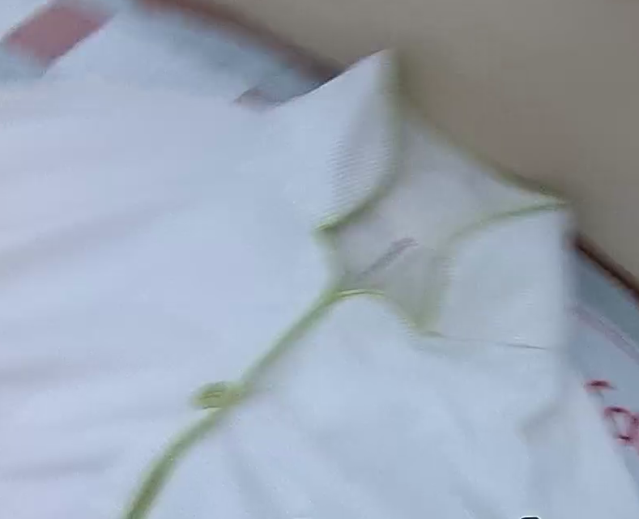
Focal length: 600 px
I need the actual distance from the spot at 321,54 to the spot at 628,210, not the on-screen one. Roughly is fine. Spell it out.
two hundred ten millimetres

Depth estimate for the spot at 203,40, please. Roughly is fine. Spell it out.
four hundred seven millimetres

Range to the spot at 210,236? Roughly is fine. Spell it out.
three hundred thirty-three millimetres

